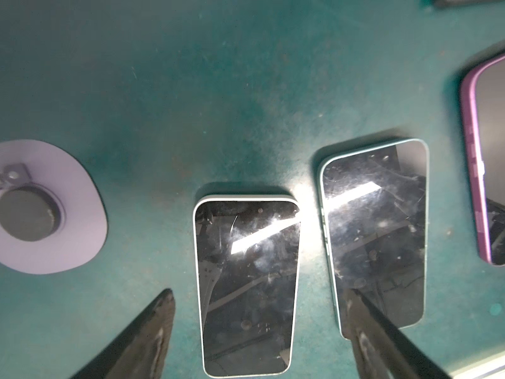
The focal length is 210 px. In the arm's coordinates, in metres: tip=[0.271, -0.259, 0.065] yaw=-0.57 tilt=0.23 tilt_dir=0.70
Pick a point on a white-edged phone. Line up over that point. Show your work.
White-edged phone: at (244, 262)
Going straight down, the gripper lands at: (250, 238)
Gap right in the picture ~ -0.004 m
Gap up in the picture ~ -0.018 m
Picture right, in the arm's axes = (cos(yaw), sin(yaw)) = (cos(-0.57), sin(-0.57)) = (0.842, -0.540)
Picture up, in the arm's axes = (-sin(yaw), cos(yaw)) = (0.540, 0.842)
Move = gap right * picture right + gap up * picture up = -0.004 * (0.842, -0.540) + (-0.018) * (0.540, 0.842) = (-0.013, -0.013) m
Target = tip + move = (0.271, -0.259) + (-0.013, -0.013) = (0.258, -0.272) m
Distance to move = sqrt((-0.013)**2 + (-0.013)**2) = 0.018 m
Lined up already (within 0.02 m)? 0.018 < 0.02, so yes
